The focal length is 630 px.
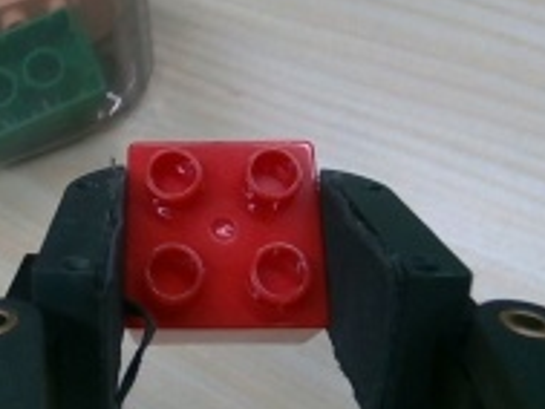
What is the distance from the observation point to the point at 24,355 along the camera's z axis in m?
0.062

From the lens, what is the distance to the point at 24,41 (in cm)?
15.8

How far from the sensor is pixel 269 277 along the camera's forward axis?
0.321ft

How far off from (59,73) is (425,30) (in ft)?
0.438

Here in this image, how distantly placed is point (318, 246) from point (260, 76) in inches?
5.33

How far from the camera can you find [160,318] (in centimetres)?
9.5

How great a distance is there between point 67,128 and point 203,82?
52 millimetres

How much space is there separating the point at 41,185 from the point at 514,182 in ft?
0.500

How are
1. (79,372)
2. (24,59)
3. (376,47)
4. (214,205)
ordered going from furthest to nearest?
(376,47)
(24,59)
(214,205)
(79,372)

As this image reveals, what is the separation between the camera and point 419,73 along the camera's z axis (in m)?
0.227

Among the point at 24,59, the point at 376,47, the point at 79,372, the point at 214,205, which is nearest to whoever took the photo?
the point at 79,372

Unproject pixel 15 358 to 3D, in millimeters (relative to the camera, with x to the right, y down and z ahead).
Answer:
(-26, 16, 61)

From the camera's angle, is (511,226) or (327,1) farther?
(327,1)

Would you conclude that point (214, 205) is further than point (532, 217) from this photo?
No

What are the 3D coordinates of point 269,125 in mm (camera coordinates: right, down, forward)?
(-2, -27, 217)

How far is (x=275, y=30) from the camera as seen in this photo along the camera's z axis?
0.773ft

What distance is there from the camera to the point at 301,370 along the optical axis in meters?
0.181

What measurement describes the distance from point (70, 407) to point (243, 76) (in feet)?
0.551

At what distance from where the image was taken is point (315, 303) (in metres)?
0.098

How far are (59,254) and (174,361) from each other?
0.372ft

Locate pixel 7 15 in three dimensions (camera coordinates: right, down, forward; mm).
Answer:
(-66, -48, 147)

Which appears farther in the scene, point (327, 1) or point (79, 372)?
point (327, 1)

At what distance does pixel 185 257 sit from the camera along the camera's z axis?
3.78 inches
